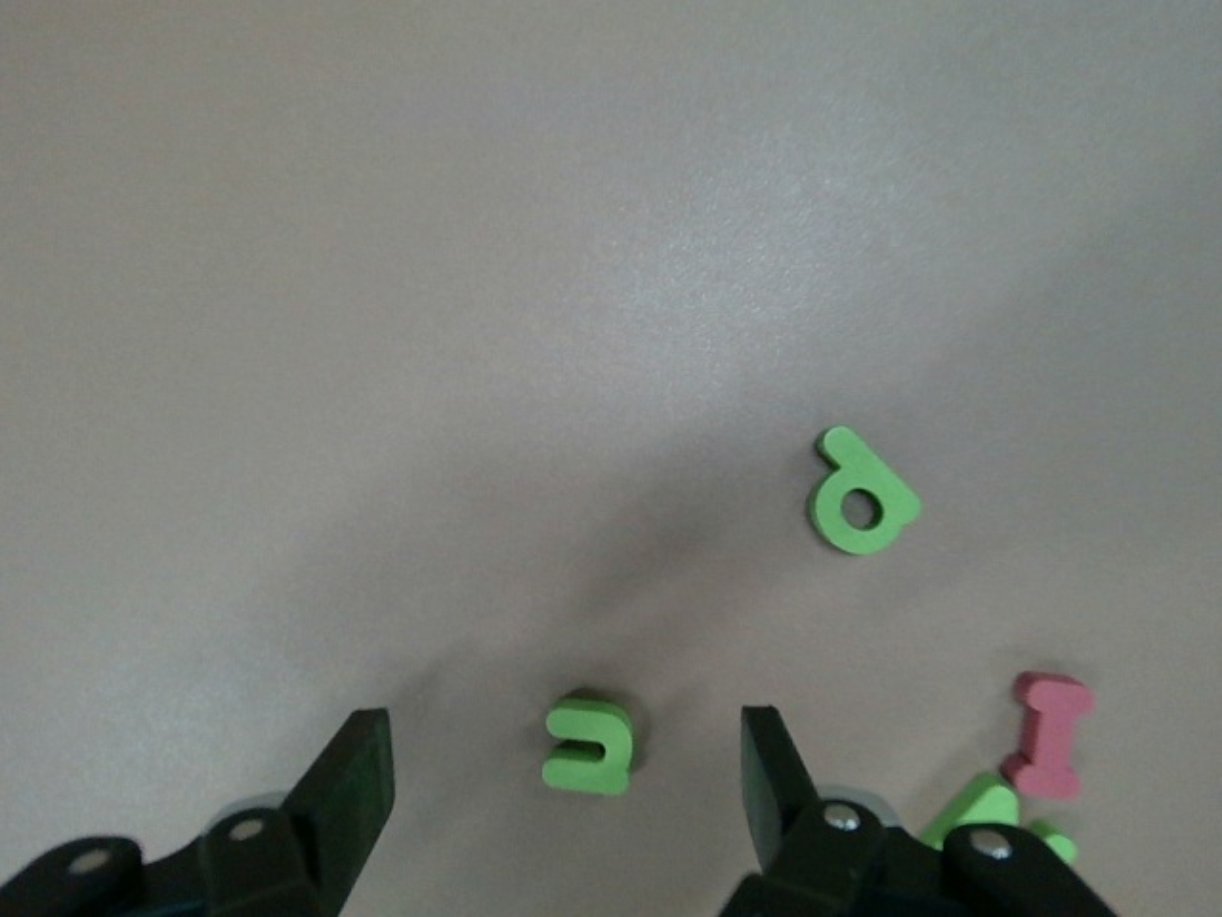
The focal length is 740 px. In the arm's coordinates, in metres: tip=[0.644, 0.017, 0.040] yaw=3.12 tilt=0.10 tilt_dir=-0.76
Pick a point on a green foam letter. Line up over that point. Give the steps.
Green foam letter: pixel (587, 744)
Going straight down, the gripper lands at: (587, 666)
Error right in the image ≈ 0.000 m
Error up in the image ≈ -0.024 m
Image right, in the arm's axes = (cos(yaw), sin(yaw)) = (cos(3.12), sin(3.12)) = (-1.000, 0.022)
Image up, in the arm's axes = (-sin(yaw), cos(yaw)) = (-0.022, -1.000)
Move = error right × image right + error up × image up = 0.000 × (-1.000, 0.022) + (-0.024) × (-0.022, -1.000) = (0.001, 0.024) m
New position = tip + move = (0.644, 0.017) + (0.001, 0.024) = (0.645, 0.041) m
Length of the move = √(0.001² + 0.024²) = 0.024 m
Lined up before the move (within 0.02 m)? 0.024 ≥ 0.02, so no
